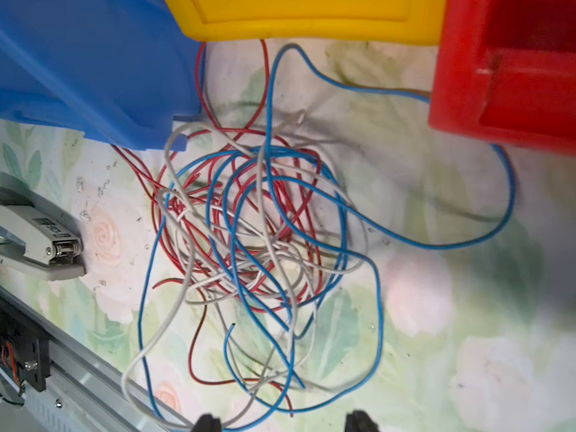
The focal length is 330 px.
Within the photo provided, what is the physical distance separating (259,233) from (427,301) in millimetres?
90

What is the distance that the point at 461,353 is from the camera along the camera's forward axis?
145 mm

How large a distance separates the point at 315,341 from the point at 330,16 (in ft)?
0.465

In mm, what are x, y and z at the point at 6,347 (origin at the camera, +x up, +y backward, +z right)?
(-139, -349, -317)

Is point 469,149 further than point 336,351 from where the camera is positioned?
No

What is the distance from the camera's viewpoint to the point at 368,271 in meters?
0.161

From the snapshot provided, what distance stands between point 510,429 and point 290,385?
0.346 ft

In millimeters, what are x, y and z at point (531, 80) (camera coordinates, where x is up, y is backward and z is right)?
(34, -94, 66)

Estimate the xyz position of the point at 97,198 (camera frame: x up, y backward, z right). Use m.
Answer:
(0.012, -0.259, -0.153)

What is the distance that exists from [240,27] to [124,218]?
16.5 cm

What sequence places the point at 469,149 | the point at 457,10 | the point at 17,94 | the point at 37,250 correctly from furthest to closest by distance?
the point at 37,250, the point at 17,94, the point at 469,149, the point at 457,10

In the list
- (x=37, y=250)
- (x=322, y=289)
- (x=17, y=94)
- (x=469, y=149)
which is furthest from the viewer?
(x=37, y=250)

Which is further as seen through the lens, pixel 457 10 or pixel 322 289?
pixel 322 289

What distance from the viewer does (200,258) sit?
0.672ft

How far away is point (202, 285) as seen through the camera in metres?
0.210

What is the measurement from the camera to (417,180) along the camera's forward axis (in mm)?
146

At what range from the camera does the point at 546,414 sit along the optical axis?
13.2 centimetres

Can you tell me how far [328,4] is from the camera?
12.1 cm

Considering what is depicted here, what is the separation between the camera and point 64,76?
12.0 cm

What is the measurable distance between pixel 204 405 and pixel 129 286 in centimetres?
10.2

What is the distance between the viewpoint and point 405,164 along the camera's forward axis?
148 millimetres

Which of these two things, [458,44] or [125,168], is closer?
[458,44]

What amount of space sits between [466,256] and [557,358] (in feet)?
0.156
